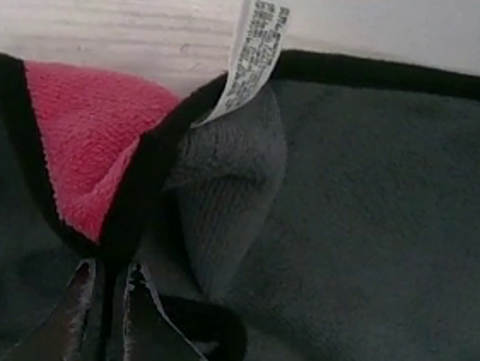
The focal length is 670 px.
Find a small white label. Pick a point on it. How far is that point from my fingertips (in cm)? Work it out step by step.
Where the fingertips would meet: pixel (117, 269), depth ≈ 14.8 cm
Small white label: pixel (255, 50), depth ≈ 16.9 cm
Ahead = object depth - fingertip depth = 16.9 - 14.8 = 2.1 cm
Right of the fingertips ≈ 3.4 cm
Down from the fingertips ≈ -5.2 cm
Distance = sqrt(ahead^2 + right^2 + down^2) = sqrt(2.1^2 + 3.4^2 + (-5.2)^2) = 6.6 cm
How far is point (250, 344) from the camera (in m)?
0.247
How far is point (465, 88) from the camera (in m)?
0.264
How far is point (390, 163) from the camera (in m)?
0.257
